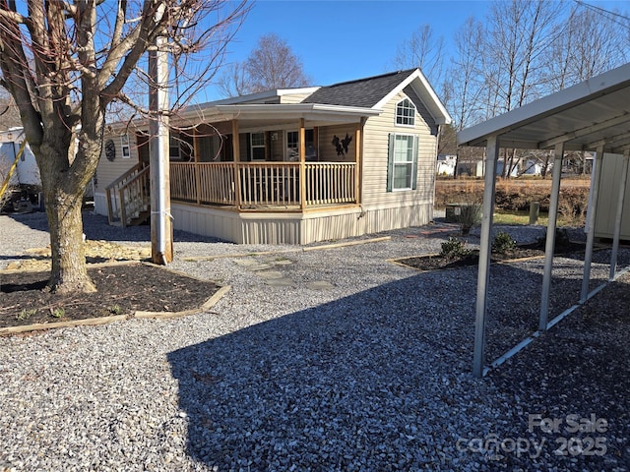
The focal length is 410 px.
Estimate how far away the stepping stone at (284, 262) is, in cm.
763.7
